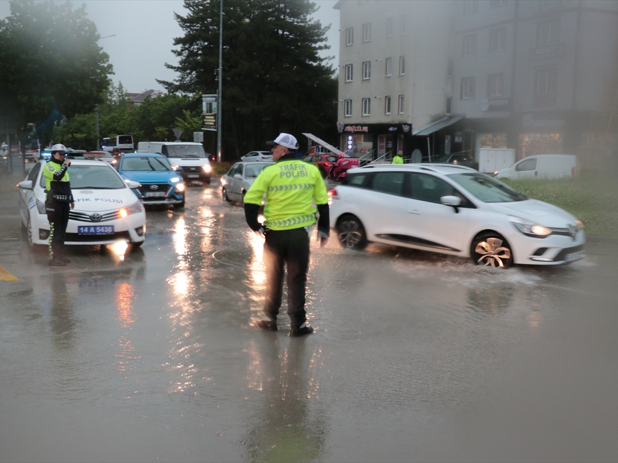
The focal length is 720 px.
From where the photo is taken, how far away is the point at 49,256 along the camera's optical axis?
37.1ft

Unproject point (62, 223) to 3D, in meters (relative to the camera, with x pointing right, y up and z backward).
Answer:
(-3.56, 0.12, -10.35)

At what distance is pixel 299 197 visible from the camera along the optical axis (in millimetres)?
6501

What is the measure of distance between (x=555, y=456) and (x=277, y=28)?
188 feet

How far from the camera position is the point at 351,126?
182ft

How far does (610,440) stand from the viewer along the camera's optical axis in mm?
4269

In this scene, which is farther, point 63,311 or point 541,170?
point 541,170

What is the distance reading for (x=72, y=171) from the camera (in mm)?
12709

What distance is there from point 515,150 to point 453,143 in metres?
7.29

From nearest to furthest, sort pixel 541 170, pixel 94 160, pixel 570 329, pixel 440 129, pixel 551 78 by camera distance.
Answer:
pixel 570 329 → pixel 94 160 → pixel 541 170 → pixel 551 78 → pixel 440 129

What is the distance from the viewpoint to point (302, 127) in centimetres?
6210

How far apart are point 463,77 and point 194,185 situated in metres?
22.1

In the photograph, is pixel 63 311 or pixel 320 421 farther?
pixel 63 311

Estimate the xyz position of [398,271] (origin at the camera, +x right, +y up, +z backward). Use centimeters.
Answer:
(127, -57, -1016)

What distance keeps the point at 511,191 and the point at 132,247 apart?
636cm

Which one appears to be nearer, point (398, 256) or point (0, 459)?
point (0, 459)

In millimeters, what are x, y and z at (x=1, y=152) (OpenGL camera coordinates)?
(-27493, 7067, -64129)

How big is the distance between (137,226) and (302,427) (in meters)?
7.81

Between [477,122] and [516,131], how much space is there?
433 centimetres

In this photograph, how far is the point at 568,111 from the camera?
37688mm

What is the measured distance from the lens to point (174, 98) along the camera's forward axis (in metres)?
76.0

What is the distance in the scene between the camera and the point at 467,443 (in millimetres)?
4205

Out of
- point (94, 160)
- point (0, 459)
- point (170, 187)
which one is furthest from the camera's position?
point (170, 187)
